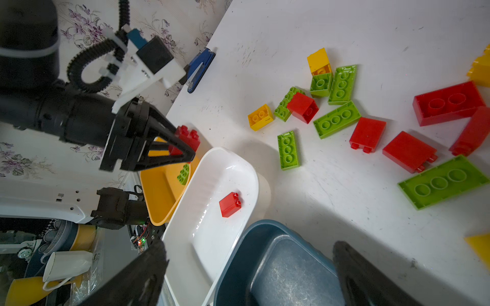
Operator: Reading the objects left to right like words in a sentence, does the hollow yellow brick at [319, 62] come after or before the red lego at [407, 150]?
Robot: before
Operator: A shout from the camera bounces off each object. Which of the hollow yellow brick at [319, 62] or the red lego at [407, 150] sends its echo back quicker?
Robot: the red lego
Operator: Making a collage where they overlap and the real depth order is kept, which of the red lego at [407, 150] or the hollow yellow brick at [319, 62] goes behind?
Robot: the hollow yellow brick
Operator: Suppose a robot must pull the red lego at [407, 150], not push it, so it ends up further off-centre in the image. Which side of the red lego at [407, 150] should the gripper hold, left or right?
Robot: right
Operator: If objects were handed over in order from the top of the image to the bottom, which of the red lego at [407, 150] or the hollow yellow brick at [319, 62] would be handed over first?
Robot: the hollow yellow brick
